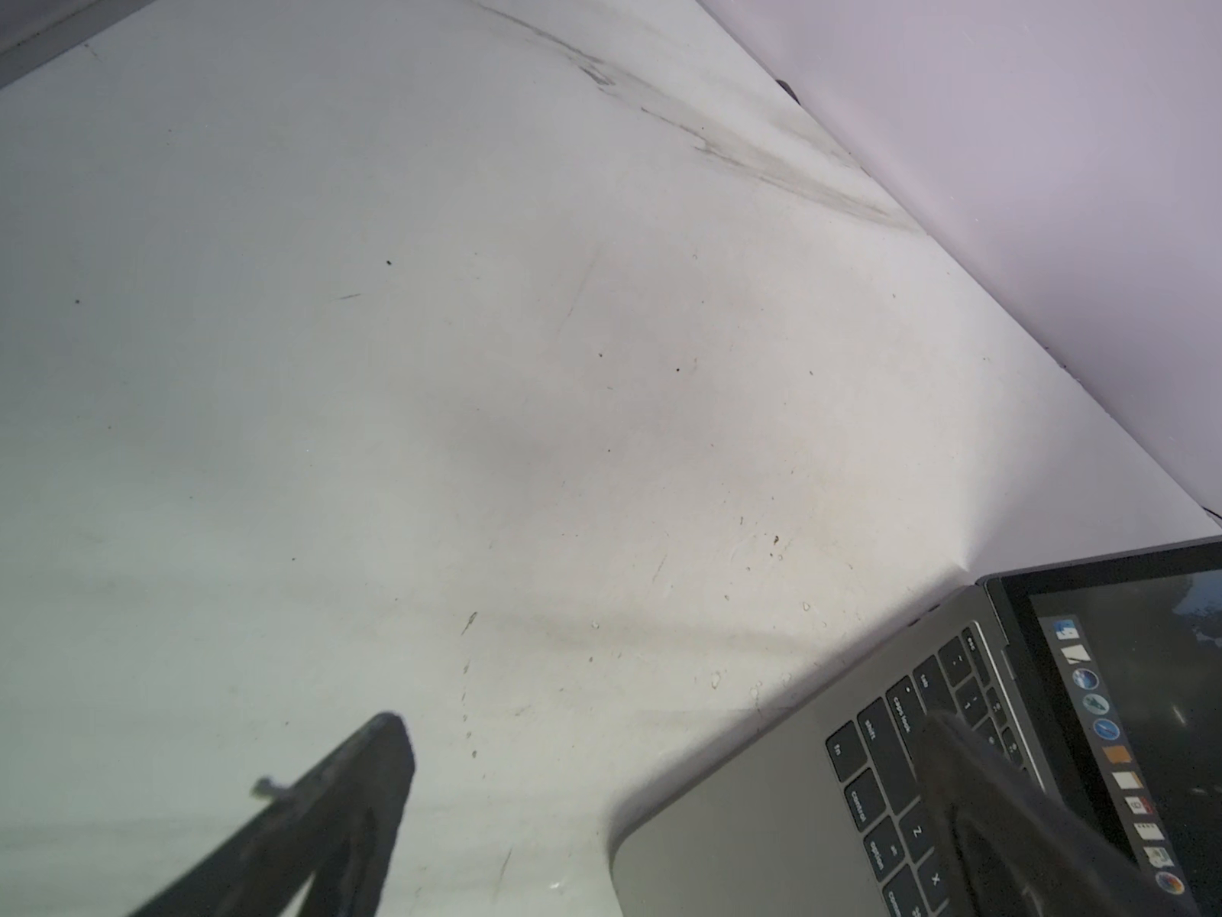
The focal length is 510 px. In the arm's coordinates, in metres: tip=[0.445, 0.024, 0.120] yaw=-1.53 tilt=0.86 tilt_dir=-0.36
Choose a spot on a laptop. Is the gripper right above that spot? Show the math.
Laptop: at (1189, 682)
Spot straight below the gripper: (557, 688)
Offset right in the picture ≈ 0.251 m
Offset up in the picture ≈ -0.003 m
Picture right, in the arm's axes = (cos(yaw), sin(yaw)) = (cos(-1.53), sin(-1.53)) = (0.041, -0.999)
Picture up, in the arm's axes = (-sin(yaw), cos(yaw)) = (0.999, 0.041)
Move = offset right × picture right + offset up × picture up = 0.251 × (0.041, -0.999) + (-0.003) × (0.999, 0.041) = (0.007, -0.251) m
New position = tip + move = (0.445, 0.024) + (0.007, -0.251) = (0.452, -0.227) m
Distance to move = √(0.007² + (-0.251)²) = 0.251 m
Lined up (within 0.02 m)? 0.251 ≥ 0.02, so no
